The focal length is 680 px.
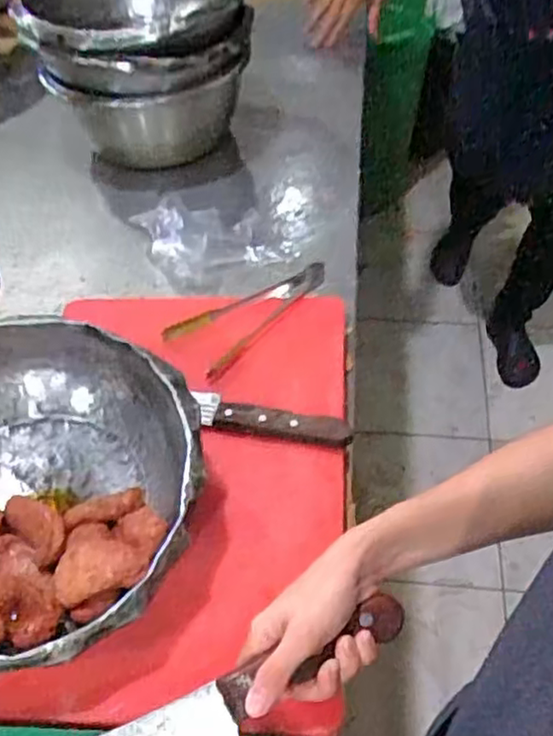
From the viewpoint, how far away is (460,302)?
2172 mm

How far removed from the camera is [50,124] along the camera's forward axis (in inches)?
41.93

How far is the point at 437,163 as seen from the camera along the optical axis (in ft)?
8.11

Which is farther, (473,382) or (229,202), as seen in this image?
(473,382)

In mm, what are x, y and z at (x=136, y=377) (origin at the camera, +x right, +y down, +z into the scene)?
(-123, 12, 596)

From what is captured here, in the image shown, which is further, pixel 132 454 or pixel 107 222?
pixel 107 222

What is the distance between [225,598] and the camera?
1.694ft

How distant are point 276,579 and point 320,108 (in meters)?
0.83

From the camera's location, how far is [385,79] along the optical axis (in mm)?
2041

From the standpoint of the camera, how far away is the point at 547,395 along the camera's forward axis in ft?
6.05

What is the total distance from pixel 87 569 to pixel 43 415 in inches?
7.24

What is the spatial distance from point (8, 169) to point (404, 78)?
4.634 ft

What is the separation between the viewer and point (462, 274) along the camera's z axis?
7.032ft

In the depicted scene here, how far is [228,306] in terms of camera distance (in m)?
0.75

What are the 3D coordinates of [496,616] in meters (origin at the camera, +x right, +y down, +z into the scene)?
(0.459, 0.524, 1.373)

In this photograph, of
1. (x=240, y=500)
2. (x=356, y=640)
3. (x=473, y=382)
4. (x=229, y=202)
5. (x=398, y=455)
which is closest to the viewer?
(x=356, y=640)

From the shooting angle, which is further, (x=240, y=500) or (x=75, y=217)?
(x=75, y=217)

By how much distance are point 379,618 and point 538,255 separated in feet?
4.89

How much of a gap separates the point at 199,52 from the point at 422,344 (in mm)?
1378

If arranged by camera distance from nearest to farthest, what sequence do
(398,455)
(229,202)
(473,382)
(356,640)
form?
(356,640) < (229,202) < (398,455) < (473,382)

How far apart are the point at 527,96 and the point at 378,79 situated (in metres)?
0.64

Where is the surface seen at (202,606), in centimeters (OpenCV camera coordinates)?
(-5.9, 19.1, 51.4)

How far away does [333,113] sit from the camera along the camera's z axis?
3.723 feet
